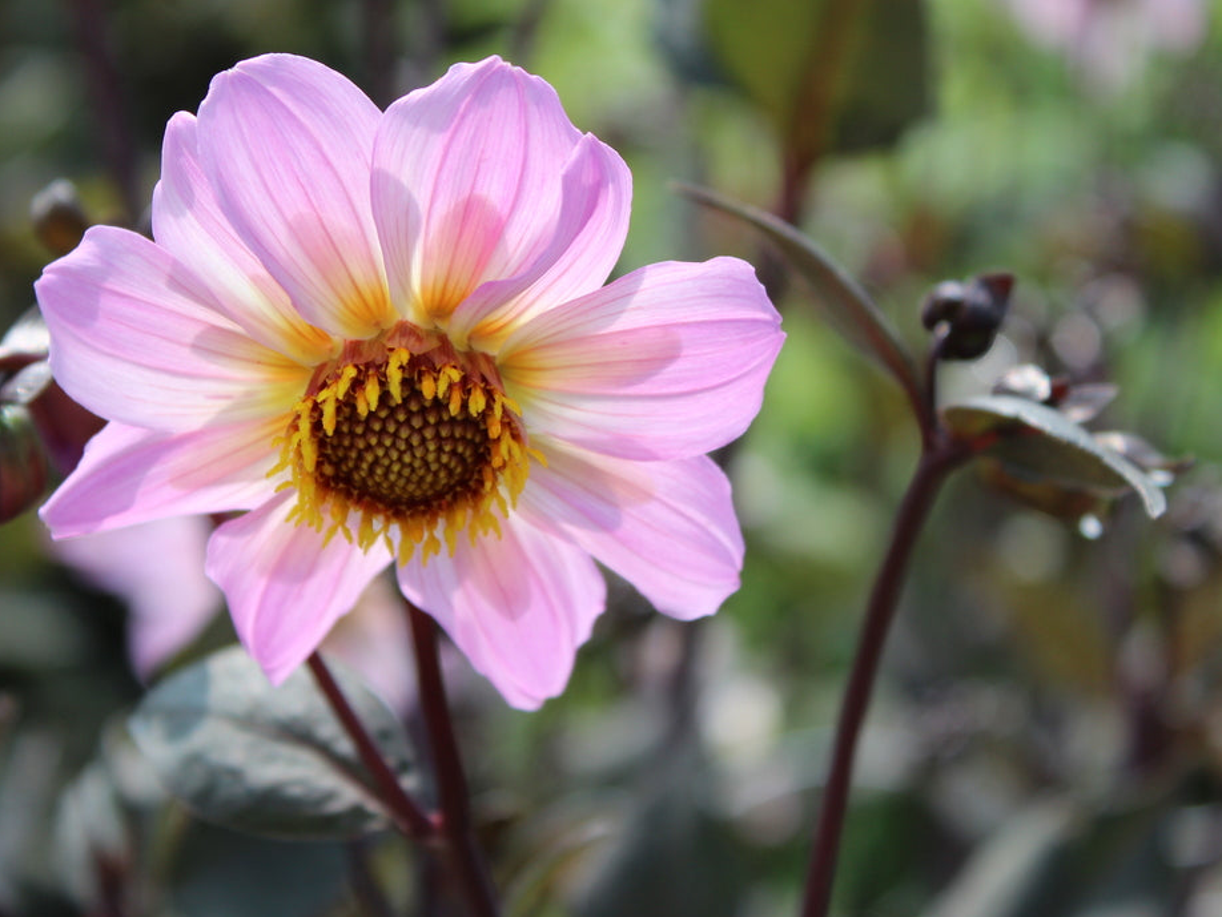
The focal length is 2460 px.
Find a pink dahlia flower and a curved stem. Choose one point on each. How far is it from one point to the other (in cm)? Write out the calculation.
Pink dahlia flower: pixel (407, 366), depth ≈ 29.0 cm
Curved stem: pixel (373, 757), depth ≈ 28.9 cm
Offset in the image plane ≈ 4.6 cm
Depth offset = 29.0 − 28.9 = 0.1 cm
Total distance = √(offset in the image plane² + depth offset²) = √(4.6² + 0.1²) = 4.6 cm
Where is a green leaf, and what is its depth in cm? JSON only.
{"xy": [268, 751], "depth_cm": 30.8}
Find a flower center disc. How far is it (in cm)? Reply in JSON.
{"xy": [405, 445], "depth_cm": 28.4}
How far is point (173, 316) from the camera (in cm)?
27.2
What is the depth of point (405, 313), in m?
0.28
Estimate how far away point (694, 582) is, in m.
0.27
